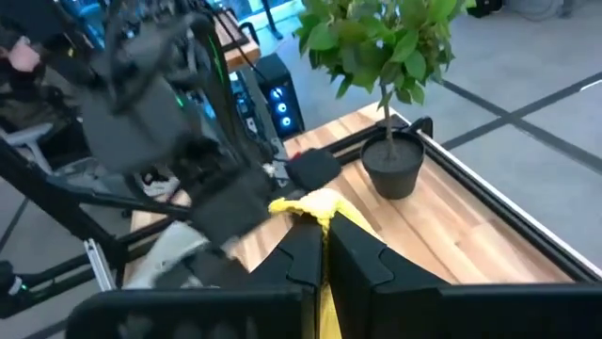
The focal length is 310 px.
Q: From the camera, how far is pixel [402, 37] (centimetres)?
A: 34.1
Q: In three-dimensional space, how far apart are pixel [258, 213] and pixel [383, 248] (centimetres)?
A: 19.3
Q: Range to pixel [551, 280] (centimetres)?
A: 44.6
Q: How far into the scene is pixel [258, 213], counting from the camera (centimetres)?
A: 25.9
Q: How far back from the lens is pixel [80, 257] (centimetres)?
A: 71.2
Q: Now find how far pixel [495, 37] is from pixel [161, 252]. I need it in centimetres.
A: 323.3
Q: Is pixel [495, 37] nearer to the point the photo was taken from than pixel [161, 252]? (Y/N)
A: N
